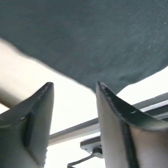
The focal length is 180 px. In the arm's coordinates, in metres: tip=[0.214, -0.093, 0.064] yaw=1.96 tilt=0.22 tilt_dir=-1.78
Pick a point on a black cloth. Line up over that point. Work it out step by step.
Black cloth: pixel (84, 7)
Where the gripper would land: (84, 43)
Offset right in the image ≈ 0.000 m
Offset up in the image ≈ 0.041 m
Image right, in the arm's axes = (cos(yaw), sin(yaw)) = (cos(1.96), sin(1.96)) = (-0.379, 0.925)
Image up, in the arm's axes = (-sin(yaw), cos(yaw)) = (-0.925, -0.379)
Move = offset right · image right + offset up · image up = 0.000 · (-0.379, 0.925) + 0.041 · (-0.925, -0.379) = (-0.038, -0.016) m
Target = tip + move = (0.214, -0.093) + (-0.038, -0.016) = (0.176, -0.109) m
Length of the move = √((-0.038)² + (-0.016)²) = 0.041 m
Lined up to begin with (within 0.02 m)? 0.041 ≥ 0.02, so no
